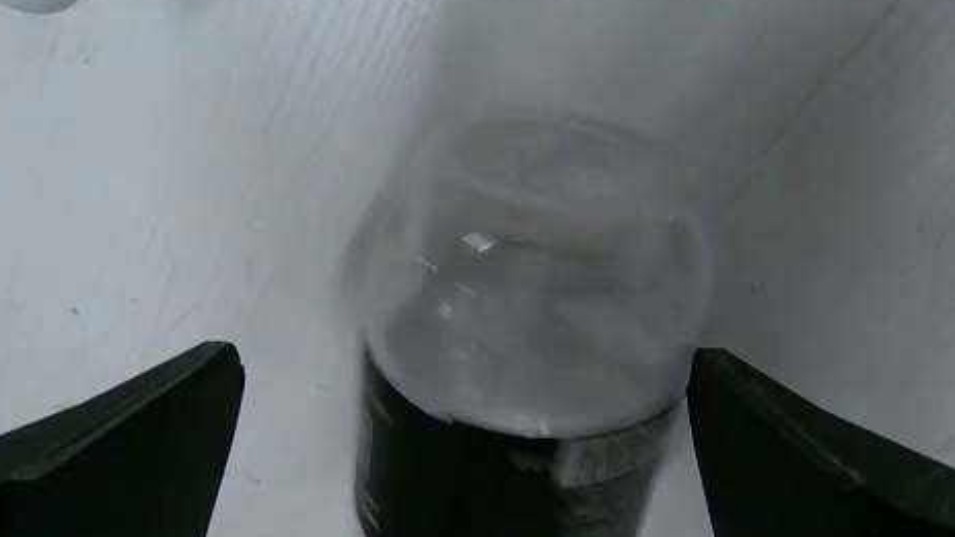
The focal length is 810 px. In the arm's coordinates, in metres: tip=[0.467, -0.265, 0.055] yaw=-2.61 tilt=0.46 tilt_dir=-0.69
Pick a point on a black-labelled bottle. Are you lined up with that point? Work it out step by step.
Black-labelled bottle: pixel (492, 400)
Spot straight below the gripper: (459, 364)
Error right in the picture ≈ 0.009 m
Error up in the picture ≈ 0.003 m
Picture right, in the arm's axes = (cos(yaw), sin(yaw)) = (cos(-2.61), sin(-2.61)) = (-0.862, -0.507)
Picture up, in the arm's axes = (-sin(yaw), cos(yaw)) = (0.507, -0.862)
Move = error right × picture right + error up × picture up = 0.009 × (-0.862, -0.507) + 0.003 × (0.507, -0.862) = (-0.006, -0.007) m
New position = tip + move = (0.467, -0.265) + (-0.006, -0.007) = (0.461, -0.272) m
Length of the move = √((-0.006)² + (-0.007)²) = 0.009 m
Lined up (within 0.02 m)? 0.009 < 0.02, so yes
